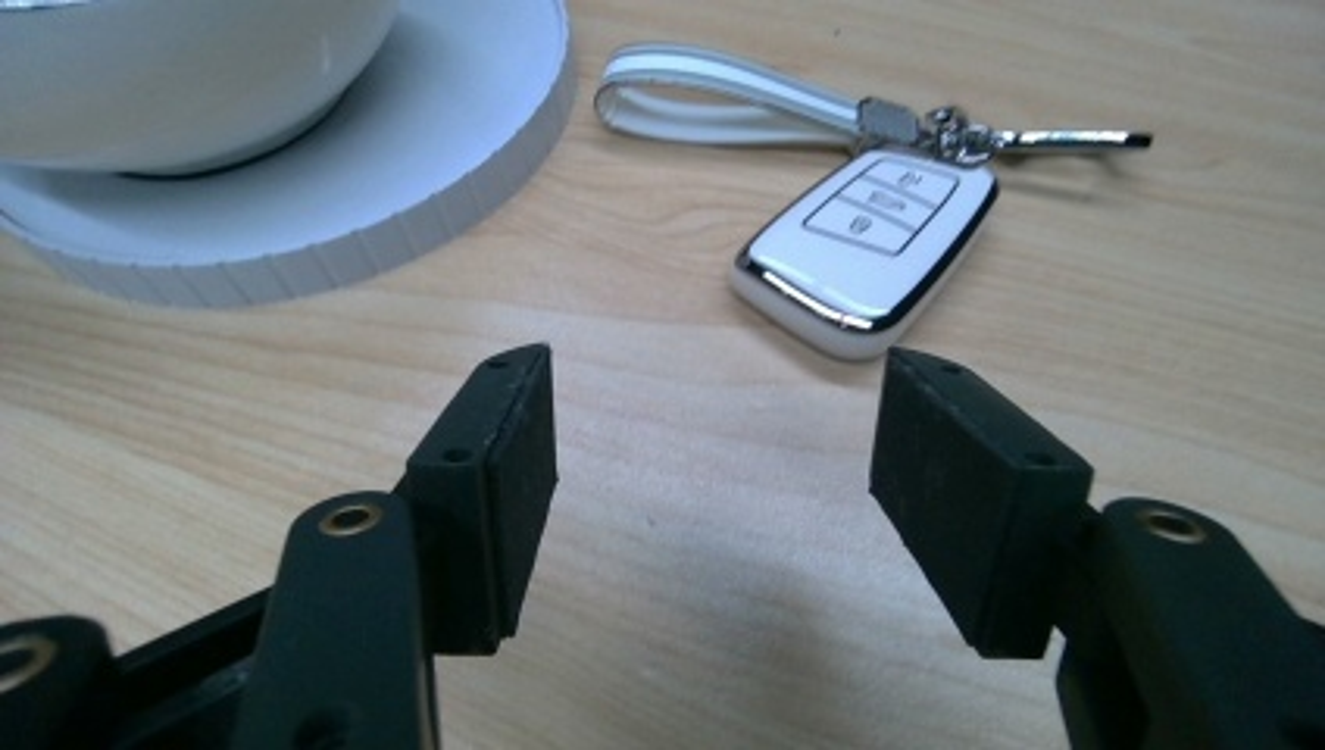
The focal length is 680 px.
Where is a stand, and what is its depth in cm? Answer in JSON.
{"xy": [389, 154], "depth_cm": 17.2}
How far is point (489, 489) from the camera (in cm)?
7.1
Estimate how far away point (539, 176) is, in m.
0.187
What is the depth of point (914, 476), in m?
0.090
